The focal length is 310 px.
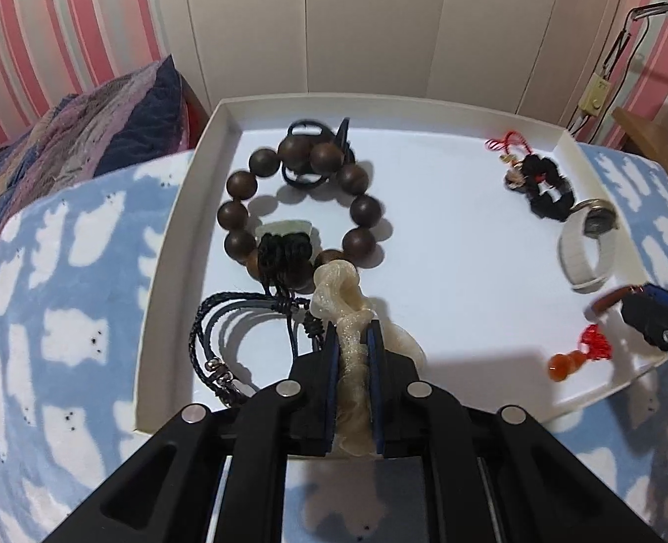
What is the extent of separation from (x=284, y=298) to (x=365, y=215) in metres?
0.065

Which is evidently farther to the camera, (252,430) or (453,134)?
(453,134)

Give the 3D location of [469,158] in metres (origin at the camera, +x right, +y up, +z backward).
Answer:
(0.117, 0.097, -0.233)

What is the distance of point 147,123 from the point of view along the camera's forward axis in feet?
2.030

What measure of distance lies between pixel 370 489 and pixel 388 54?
1.008 meters

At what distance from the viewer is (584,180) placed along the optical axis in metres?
0.208

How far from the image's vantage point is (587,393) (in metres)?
0.139

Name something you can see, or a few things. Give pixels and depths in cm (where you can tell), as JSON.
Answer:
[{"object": "black cord necklace", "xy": [234, 331]}, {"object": "white tray", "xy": [158, 282], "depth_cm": 14.1}, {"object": "cream scrunchie", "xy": [336, 289], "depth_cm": 12.3}]

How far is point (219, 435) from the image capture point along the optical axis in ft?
0.224

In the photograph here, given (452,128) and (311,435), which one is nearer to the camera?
(311,435)

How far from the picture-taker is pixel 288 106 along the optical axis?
224mm

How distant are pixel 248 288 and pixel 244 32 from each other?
0.837 metres

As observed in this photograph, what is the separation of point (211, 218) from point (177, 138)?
0.676 metres

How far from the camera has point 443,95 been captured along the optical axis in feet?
2.954

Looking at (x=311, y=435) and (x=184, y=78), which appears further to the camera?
(x=184, y=78)

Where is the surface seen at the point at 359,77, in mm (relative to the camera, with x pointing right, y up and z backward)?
(74, 609, -822)

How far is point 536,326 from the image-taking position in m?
0.164

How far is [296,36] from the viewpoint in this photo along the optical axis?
67.5 cm
